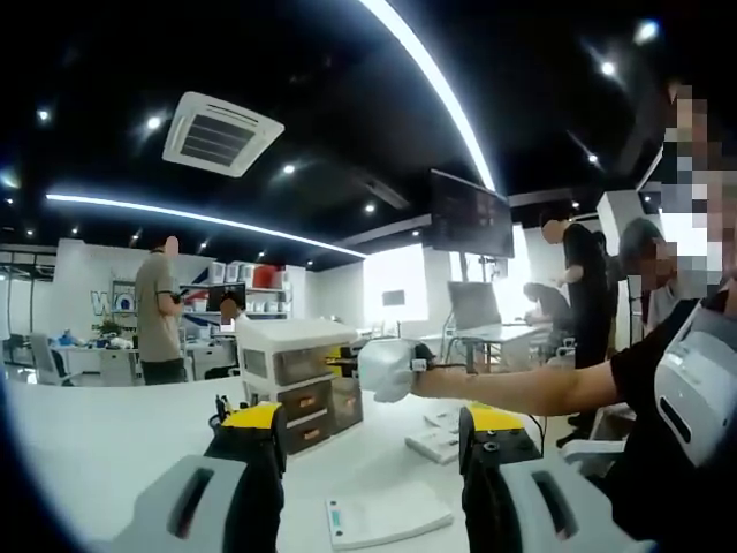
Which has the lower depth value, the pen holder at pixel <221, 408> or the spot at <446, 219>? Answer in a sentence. It's the pen holder at pixel <221, 408>.
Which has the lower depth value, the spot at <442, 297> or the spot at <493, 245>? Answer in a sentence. It's the spot at <493, 245>.
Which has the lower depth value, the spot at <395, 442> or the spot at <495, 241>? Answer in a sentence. It's the spot at <395, 442>.
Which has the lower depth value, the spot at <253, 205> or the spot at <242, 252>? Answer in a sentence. It's the spot at <253, 205>.
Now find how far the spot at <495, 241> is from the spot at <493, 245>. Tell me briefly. roughly 33mm
